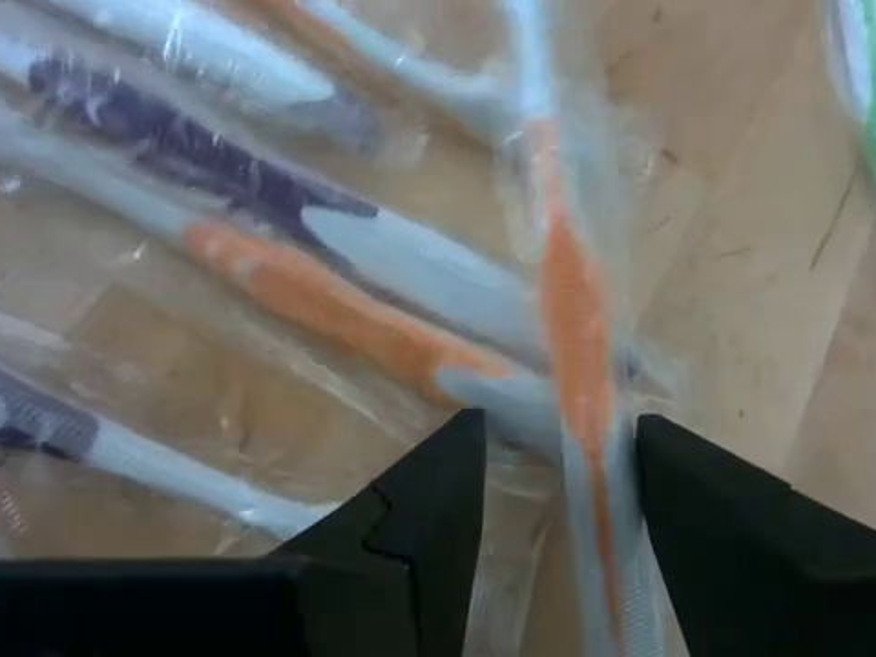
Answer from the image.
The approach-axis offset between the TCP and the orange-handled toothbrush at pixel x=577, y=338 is 9 millimetres.
